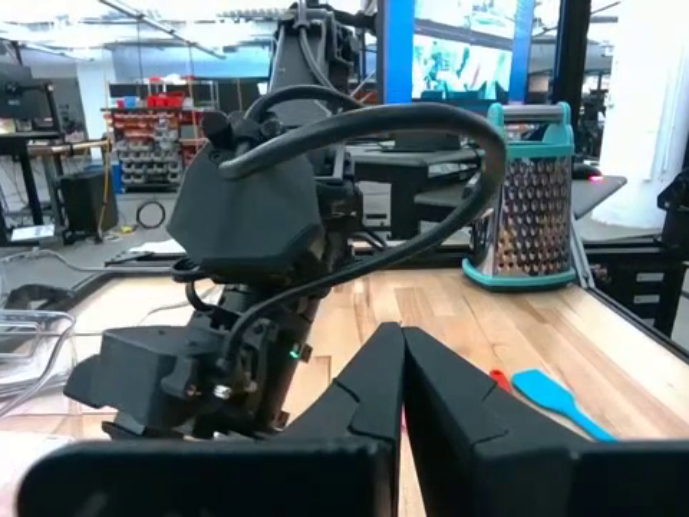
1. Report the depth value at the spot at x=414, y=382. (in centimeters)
8.7 cm
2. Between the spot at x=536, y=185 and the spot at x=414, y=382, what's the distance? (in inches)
19.5 in
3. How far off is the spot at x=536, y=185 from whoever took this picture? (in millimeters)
526 mm
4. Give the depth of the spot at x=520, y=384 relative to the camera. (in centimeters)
38.8 cm
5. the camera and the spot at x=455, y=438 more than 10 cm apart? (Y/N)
N
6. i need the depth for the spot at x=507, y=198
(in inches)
21.3 in
